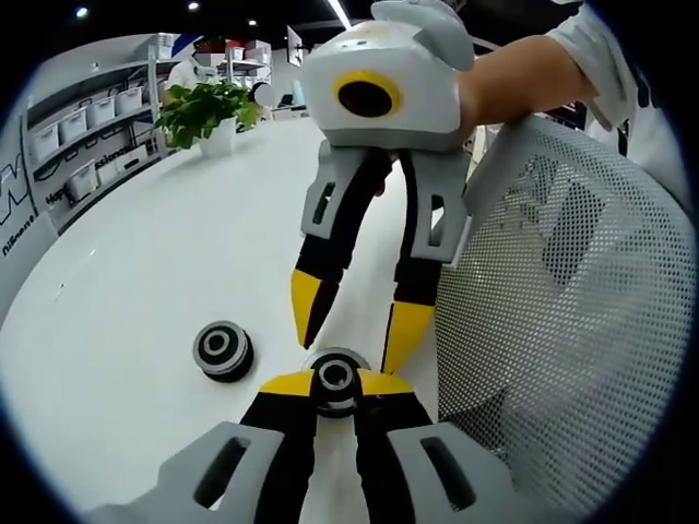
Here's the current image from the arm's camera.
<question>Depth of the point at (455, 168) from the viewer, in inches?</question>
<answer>~4.1 inches.</answer>
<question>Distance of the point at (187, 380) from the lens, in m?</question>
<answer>~0.126 meters.</answer>
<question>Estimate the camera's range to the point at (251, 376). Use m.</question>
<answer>~0.137 meters.</answer>
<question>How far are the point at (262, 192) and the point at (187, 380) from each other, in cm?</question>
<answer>~31.4 centimeters.</answer>
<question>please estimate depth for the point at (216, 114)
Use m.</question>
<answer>~0.517 meters.</answer>
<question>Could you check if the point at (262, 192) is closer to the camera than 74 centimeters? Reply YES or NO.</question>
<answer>YES.</answer>
